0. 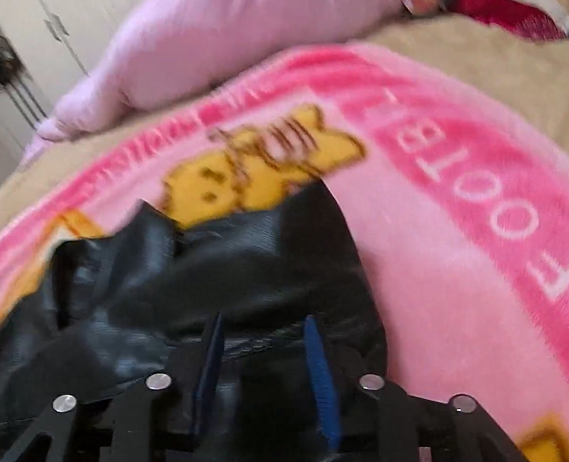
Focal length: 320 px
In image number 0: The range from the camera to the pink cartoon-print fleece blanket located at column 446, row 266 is 161 mm.
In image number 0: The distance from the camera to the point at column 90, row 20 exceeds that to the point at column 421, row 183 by 1406 mm.
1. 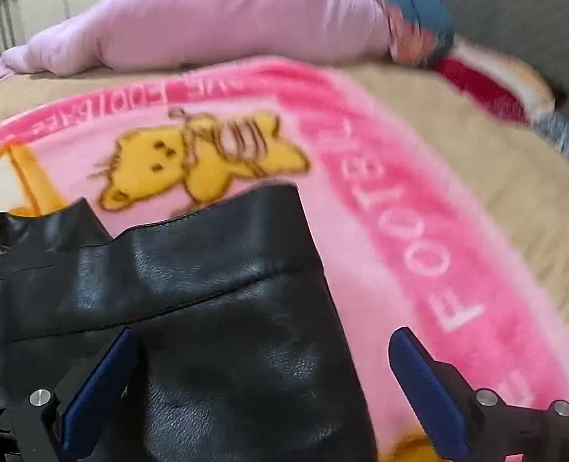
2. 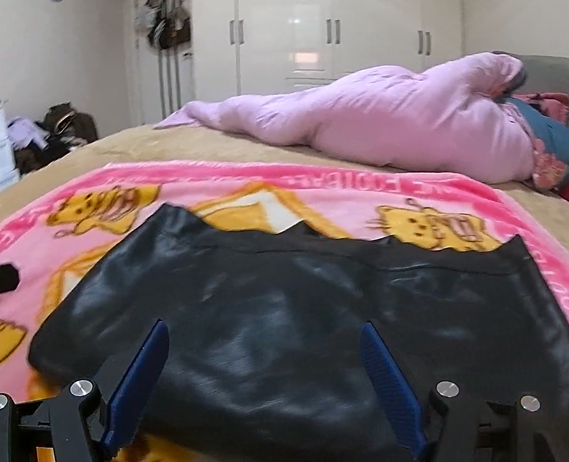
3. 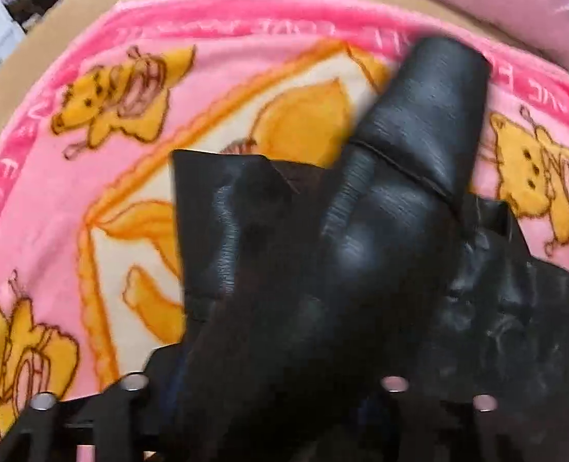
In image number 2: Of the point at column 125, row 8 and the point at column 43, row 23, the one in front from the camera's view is the point at column 43, row 23.
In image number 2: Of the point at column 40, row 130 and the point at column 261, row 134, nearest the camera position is the point at column 261, row 134.
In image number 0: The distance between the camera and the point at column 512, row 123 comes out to 221 mm.
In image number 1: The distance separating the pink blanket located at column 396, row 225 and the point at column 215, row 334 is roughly 175 mm.
